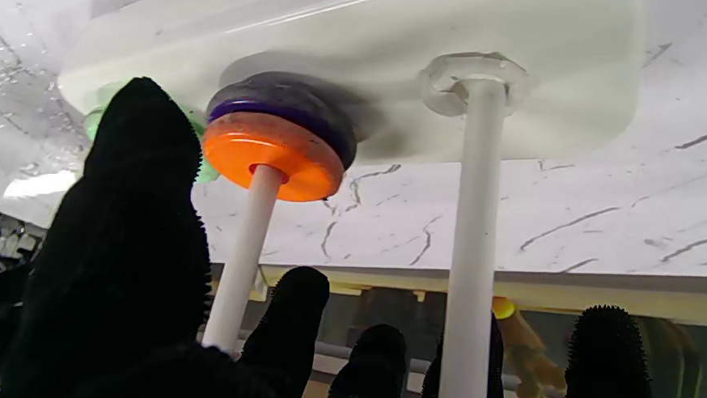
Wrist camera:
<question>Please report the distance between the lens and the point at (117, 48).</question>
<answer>I'd say 15.7 cm.</answer>
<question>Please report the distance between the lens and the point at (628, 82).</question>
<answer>I'd say 11.1 cm.</answer>
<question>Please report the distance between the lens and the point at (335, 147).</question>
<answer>I'd say 14.2 cm.</answer>
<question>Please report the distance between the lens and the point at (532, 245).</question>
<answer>I'd say 32.2 cm.</answer>
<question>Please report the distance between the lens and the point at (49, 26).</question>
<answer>I'd say 20.2 cm.</answer>
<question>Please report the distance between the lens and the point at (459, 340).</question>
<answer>I'd say 10.1 cm.</answer>
